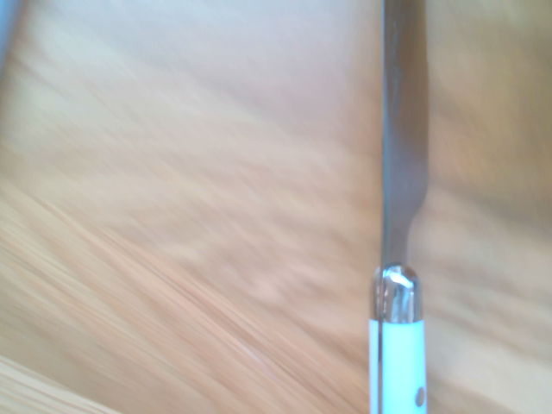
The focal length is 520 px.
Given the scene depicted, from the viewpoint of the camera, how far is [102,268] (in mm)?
163

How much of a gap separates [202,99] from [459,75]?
7.5 centimetres

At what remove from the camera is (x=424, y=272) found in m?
0.156

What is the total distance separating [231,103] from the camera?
0.512 feet

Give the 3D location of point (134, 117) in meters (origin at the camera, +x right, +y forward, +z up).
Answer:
(-0.043, 0.158, 0.025)

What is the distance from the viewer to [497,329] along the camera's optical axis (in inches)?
6.20

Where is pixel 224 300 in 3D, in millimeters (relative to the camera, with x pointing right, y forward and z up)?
(-16, 162, -30)

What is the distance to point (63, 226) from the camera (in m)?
0.163

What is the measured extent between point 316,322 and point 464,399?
0.050 metres

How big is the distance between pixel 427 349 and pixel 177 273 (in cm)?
7.9

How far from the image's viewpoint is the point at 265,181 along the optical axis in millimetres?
157

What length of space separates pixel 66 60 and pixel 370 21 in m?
0.091

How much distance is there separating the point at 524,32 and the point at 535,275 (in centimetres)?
7.0

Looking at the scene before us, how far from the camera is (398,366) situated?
13.7cm

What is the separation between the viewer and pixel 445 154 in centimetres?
15.3

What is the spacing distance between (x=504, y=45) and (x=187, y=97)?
9.3cm

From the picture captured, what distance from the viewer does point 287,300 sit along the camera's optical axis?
16.1cm

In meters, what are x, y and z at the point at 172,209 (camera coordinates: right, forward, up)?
(-0.032, 0.160, -0.002)
